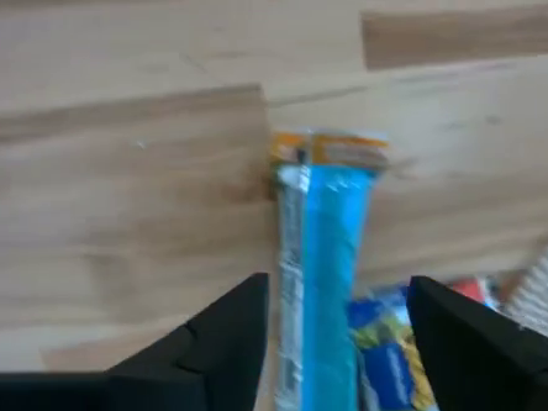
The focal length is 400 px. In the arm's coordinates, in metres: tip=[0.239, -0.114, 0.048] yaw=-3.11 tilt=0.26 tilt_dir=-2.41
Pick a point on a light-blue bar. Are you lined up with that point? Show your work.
Light-blue bar: at (320, 261)
Where the gripper would land: (318, 261)
Gap right in the picture ≈ 0.000 m
Gap up in the picture ≈ 0.000 m
Picture right, in the arm's axes = (cos(yaw), sin(yaw)) = (cos(-3.11), sin(-3.11)) = (-1.000, -0.032)
Picture up, in the arm's axes = (-sin(yaw), cos(yaw)) = (0.032, -1.000)
Move = gap right × picture right + gap up × picture up = 0.000 × (-1.000, -0.032) + 0.000 × (0.032, -1.000) = (0.000, 0.000) m
New position = tip + move = (0.239, -0.114) + (0.000, 0.000) = (0.239, -0.114) m
Length of the move = √(0.000² + 0.000²) = 0.000 m
Lined up (within 0.02 m)? 0.000 < 0.02, so yes
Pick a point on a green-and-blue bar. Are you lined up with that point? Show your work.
Green-and-blue bar: at (393, 372)
Where the gripper would land: (318, 261)
Gap right in the picture ≈ 0.029 m
Gap up in the picture ≈ -0.045 m
Picture right, in the arm's axes = (cos(yaw), sin(yaw)) = (cos(-3.11), sin(-3.11)) = (-1.000, -0.032)
Picture up, in the arm's axes = (-sin(yaw), cos(yaw)) = (0.032, -1.000)
Move = gap right × picture right + gap up × picture up = 0.029 × (-1.000, -0.032) + (-0.045) × (0.032, -1.000) = (-0.030, 0.044) m
New position = tip + move = (0.239, -0.114) + (-0.030, 0.044) = (0.209, -0.070) m
Length of the move = √((-0.030)² + 0.044²) = 0.053 m
Lined up (within 0.02 m)? 0.053 ≥ 0.02, so no
